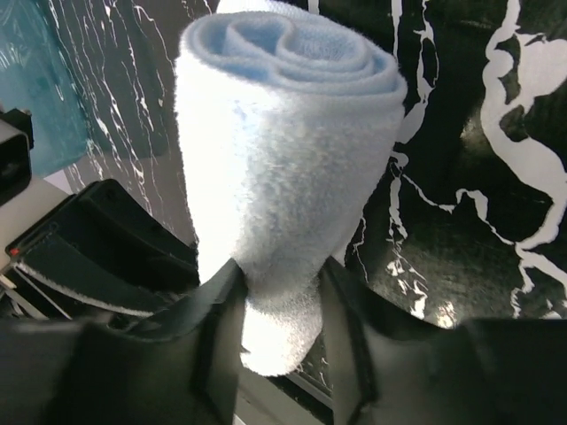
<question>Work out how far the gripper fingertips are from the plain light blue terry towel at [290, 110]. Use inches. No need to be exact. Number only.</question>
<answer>3</answer>
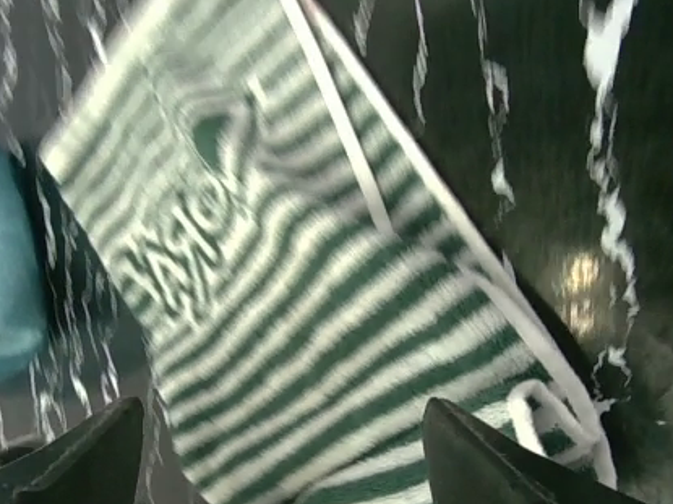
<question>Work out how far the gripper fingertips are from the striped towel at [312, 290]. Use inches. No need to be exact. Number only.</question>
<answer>5</answer>
